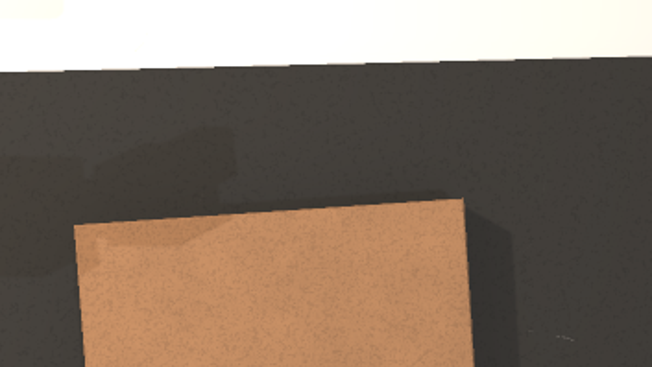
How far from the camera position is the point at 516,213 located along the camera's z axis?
1.236ft

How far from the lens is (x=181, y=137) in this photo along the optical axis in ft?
1.207

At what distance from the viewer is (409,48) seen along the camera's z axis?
377mm

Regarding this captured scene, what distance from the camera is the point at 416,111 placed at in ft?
1.230

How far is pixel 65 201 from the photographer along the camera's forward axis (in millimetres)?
364

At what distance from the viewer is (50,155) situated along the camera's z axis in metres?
0.364

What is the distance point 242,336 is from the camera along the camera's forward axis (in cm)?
34.5
